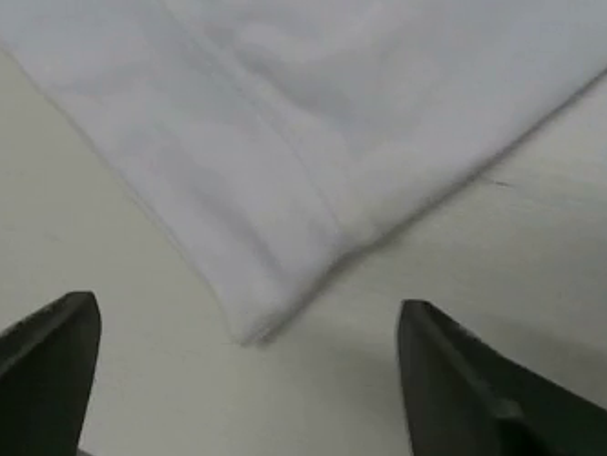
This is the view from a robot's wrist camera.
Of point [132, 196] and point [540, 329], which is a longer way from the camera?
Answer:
Point [132, 196] sits farther back.
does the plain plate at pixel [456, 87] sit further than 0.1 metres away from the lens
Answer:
I don't see the plain plate anywhere in the frame.
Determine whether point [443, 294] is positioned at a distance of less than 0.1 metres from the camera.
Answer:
no
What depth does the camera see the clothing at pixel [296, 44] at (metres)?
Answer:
Estimated at 0.228 metres.
